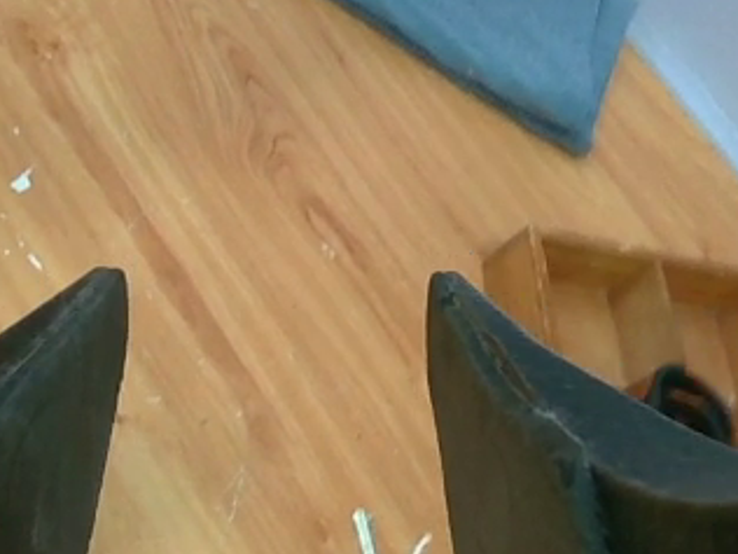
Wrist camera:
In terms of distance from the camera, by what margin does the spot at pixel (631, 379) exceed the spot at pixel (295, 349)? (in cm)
About 8.4 cm.

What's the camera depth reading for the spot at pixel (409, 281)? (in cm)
About 50.3 cm.

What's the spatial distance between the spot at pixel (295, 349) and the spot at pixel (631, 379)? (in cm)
About 20.5 cm.

